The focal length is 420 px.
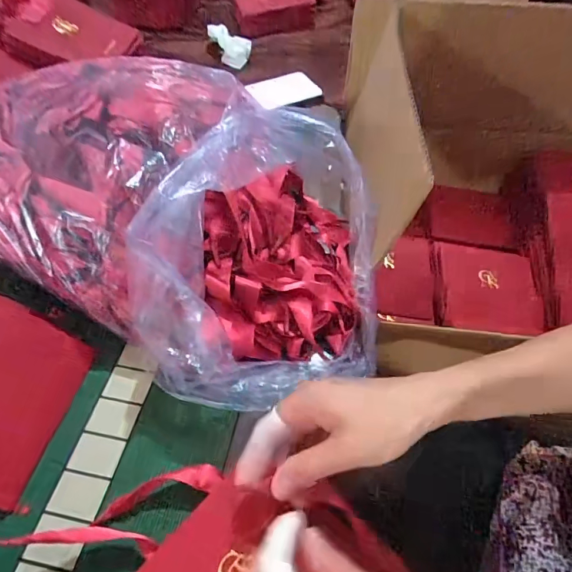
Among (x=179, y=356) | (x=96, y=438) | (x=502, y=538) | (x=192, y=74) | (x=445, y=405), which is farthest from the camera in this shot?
(x=192, y=74)

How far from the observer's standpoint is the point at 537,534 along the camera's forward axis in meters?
0.387

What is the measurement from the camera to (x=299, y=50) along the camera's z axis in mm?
826

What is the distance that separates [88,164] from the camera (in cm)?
38.5

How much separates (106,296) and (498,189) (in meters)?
0.677

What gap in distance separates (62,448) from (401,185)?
0.686 m

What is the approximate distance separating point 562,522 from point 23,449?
1.546ft

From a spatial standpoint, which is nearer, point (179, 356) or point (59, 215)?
point (179, 356)

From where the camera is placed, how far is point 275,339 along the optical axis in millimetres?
389

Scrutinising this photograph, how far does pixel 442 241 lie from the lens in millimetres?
661

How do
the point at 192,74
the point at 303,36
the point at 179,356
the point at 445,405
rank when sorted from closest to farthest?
the point at 445,405 < the point at 179,356 < the point at 192,74 < the point at 303,36

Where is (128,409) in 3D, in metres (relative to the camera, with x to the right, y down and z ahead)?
(-0.138, 0.108, 0.371)

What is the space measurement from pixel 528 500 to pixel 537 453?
0.216ft

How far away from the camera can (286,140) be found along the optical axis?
400 millimetres

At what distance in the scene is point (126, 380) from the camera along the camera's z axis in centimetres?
38.6

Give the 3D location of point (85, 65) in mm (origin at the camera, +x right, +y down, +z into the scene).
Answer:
(-221, -244, 468)

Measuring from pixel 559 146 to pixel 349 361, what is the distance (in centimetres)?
54.7

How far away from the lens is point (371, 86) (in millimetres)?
556

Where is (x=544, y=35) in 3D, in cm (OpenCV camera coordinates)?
(32.0, -31.0, 52.5)

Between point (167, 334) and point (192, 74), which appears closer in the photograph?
point (167, 334)

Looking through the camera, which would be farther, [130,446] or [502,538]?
[502,538]

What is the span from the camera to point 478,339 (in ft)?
1.483

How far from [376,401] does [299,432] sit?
5.6cm
